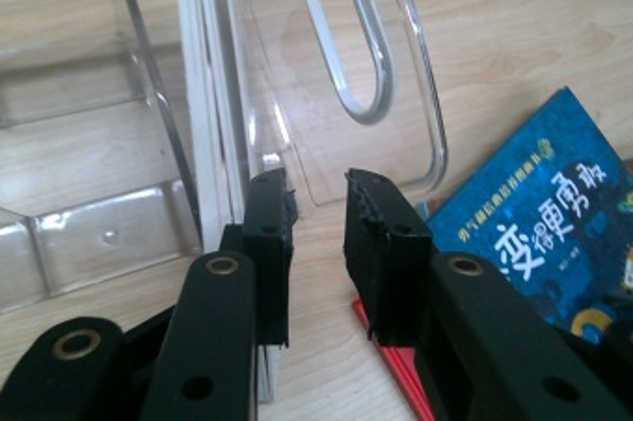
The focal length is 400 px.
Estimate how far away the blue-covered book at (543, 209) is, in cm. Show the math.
Real size ≈ 14.5 cm
Opposite edges: (491, 156), (627, 295)
Size in the image = √((627 − 491)² + (295 − 156)²) = 194 px
Depth = focal length × real size / size in the image = 400 × 14.5 / 194 = 29.9 cm
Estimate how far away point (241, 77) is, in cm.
13.0
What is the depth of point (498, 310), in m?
0.060
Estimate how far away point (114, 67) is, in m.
0.248
